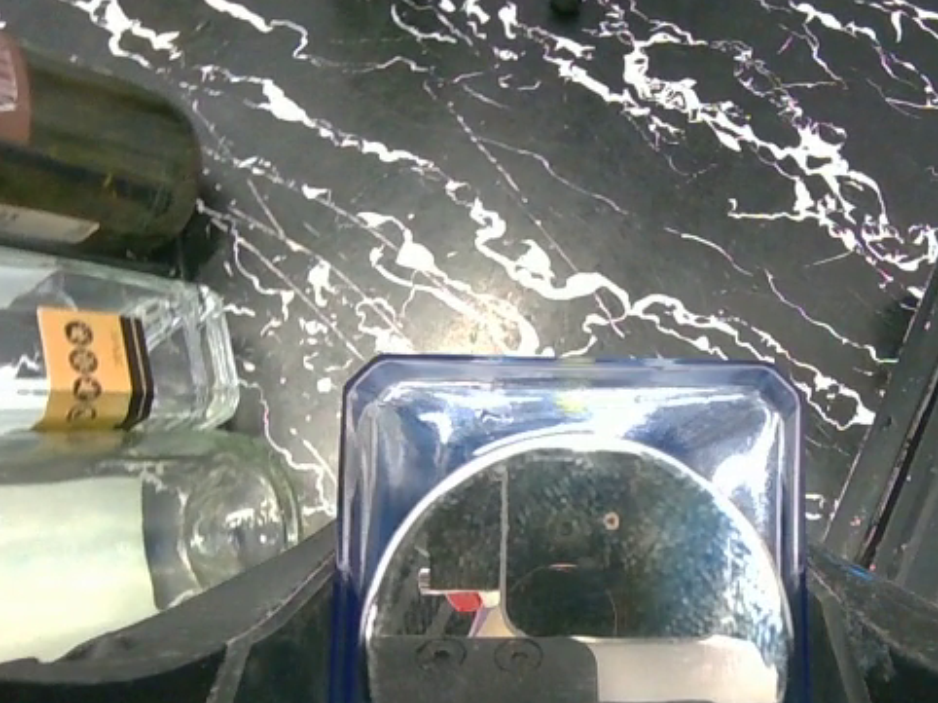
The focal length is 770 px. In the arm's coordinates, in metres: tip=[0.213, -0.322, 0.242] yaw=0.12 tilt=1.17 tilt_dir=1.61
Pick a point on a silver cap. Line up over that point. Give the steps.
Silver cap: at (577, 604)
Spot straight below the gripper: (571, 508)
Error right in the picture ≈ -0.009 m
Error up in the picture ≈ -0.021 m
Picture right, in the arm's axes = (cos(yaw), sin(yaw)) = (cos(0.12), sin(0.12)) = (0.993, 0.120)
Picture up, in the arm's axes = (-sin(yaw), cos(yaw)) = (-0.120, 0.993)
Move = error right · picture right + error up · picture up = -0.009 · (0.993, 0.120) + (-0.021) · (-0.120, 0.993) = (-0.006, -0.022) m
Target = tip + move = (0.213, -0.322) + (-0.006, -0.022) = (0.207, -0.344) m
Distance to move = √((-0.006)² + (-0.022)²) = 0.023 m
Lined up to begin with (within 0.02 m)? 0.023 ≥ 0.02, so no
